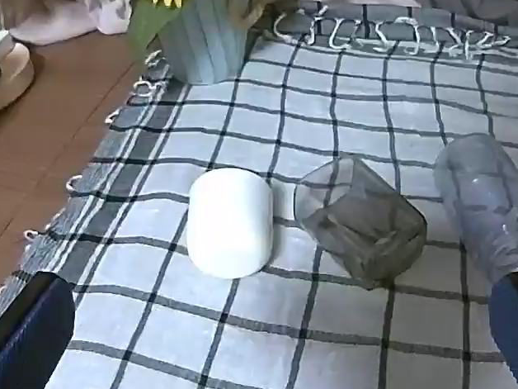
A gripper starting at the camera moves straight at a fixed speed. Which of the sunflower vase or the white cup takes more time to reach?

the sunflower vase

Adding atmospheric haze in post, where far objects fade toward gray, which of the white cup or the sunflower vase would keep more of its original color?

the white cup

